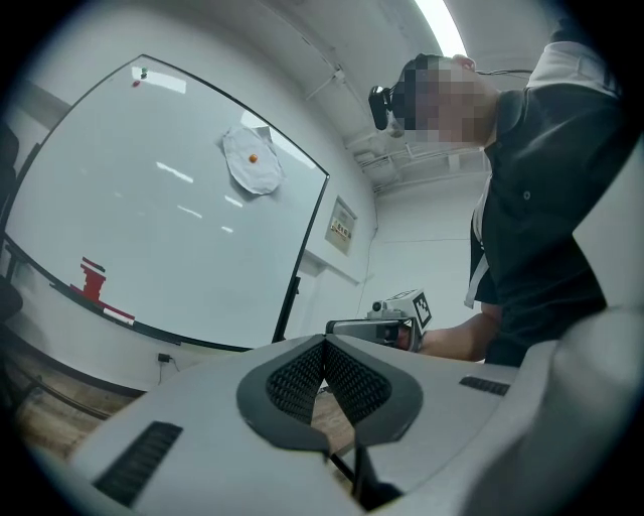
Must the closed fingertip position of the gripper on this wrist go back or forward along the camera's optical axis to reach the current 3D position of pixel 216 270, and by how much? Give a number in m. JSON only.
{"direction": "forward", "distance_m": 0.316}

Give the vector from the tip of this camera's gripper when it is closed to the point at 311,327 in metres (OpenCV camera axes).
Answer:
(-0.122, 0.655, 1.379)

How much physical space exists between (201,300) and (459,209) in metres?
2.522

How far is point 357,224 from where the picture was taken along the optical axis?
6.310 feet

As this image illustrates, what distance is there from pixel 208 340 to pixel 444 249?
7.064 feet

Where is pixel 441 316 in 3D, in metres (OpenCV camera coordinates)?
(1.226, 0.604, 1.280)

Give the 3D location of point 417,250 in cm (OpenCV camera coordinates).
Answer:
(118.2, -10.2, 172.1)

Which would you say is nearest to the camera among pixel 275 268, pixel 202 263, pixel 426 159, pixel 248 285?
pixel 202 263

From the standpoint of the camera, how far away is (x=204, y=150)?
0.381m

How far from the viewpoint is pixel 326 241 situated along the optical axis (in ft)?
5.011

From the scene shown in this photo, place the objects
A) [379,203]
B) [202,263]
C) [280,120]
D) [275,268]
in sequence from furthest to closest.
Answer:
[379,203] > [280,120] > [275,268] > [202,263]

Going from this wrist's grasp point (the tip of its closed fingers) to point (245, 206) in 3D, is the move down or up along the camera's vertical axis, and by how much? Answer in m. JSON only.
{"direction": "up", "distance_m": 0.240}

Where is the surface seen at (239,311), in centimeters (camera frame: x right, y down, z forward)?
(-28.3, 18.3, 46.9)

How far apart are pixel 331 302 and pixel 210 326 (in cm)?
136.9

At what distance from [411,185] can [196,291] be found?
270.0cm

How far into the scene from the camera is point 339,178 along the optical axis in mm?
1665

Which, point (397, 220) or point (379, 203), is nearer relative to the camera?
point (397, 220)

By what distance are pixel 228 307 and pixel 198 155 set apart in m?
0.529

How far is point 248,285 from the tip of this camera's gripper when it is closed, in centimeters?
47.0

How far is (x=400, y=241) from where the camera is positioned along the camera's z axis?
190.3 cm

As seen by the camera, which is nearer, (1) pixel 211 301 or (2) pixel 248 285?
(1) pixel 211 301

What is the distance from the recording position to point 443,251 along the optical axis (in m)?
1.511

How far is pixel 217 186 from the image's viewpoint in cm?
42.5

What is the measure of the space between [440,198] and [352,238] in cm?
139.2

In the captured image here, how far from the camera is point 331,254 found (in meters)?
1.574

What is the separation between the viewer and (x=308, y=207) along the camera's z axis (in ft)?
2.248
